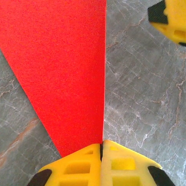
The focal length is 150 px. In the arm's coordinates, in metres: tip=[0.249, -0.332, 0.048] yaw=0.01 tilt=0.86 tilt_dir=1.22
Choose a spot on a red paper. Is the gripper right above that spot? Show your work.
Red paper: pixel (57, 69)
Going straight down, the gripper lands at: (88, 149)
Error right in the picture ≈ -0.030 m
Error up in the picture ≈ 0.065 m
Picture right, in the arm's axes = (cos(yaw), sin(yaw)) = (cos(0.01), sin(0.01)) = (1.000, 0.010)
Picture up, in the arm's axes = (-sin(yaw), cos(yaw)) = (-0.010, 1.000)
Move = error right · picture right + error up · picture up = -0.030 · (1.000, 0.010) + 0.065 · (-0.010, 1.000) = (-0.031, 0.065) m
Target = tip + move = (0.249, -0.332) + (-0.031, 0.065) = (0.218, -0.267) m
Distance to move = √((-0.031)² + 0.065²) = 0.072 m
Lined up (within 0.02 m)? 0.072 ≥ 0.02, so no
